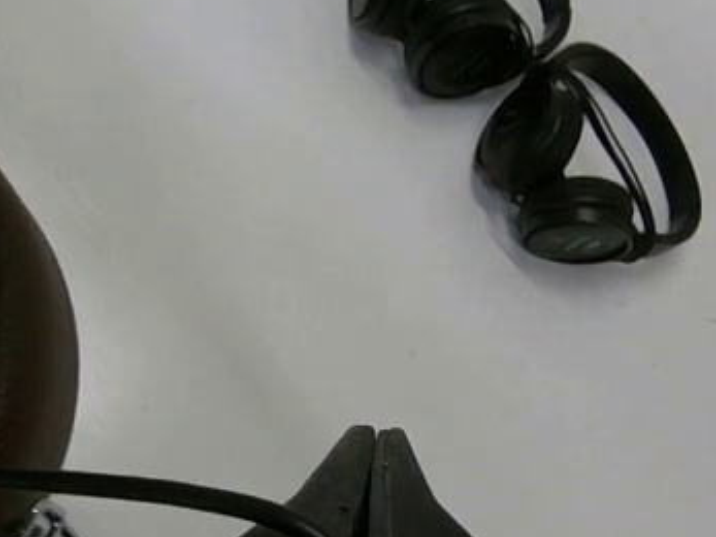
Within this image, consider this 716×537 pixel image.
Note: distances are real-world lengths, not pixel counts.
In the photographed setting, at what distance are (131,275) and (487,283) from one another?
0.686 ft

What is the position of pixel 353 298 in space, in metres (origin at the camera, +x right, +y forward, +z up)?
(-0.002, 0.458, -0.017)

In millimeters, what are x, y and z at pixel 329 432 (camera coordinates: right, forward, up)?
(-15, 428, -88)

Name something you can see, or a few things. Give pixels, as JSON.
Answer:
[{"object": "thin black cable", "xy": [141, 482]}]

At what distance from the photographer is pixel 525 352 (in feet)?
1.605

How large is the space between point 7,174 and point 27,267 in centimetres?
28.4

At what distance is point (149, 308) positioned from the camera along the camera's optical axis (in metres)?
0.415

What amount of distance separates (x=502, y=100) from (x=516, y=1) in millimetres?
84

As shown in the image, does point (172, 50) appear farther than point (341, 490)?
Yes

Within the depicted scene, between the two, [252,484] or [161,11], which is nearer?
[252,484]

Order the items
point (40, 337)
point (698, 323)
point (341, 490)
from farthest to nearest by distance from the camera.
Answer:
point (698, 323)
point (40, 337)
point (341, 490)

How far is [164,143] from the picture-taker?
17.54 inches

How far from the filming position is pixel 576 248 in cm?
49.3

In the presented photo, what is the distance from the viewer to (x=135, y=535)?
37.8 centimetres

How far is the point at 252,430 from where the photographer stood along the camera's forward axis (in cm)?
41.4

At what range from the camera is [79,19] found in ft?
1.479

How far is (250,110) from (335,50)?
0.072 metres

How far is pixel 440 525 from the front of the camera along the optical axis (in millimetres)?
93
